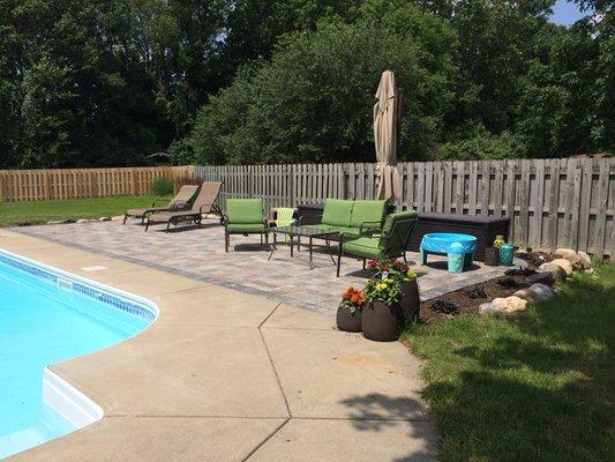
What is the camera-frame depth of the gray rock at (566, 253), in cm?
855.5
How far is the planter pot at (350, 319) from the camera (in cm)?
510.9
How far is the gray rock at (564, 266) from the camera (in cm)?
770.3
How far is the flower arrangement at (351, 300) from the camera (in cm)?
509.4
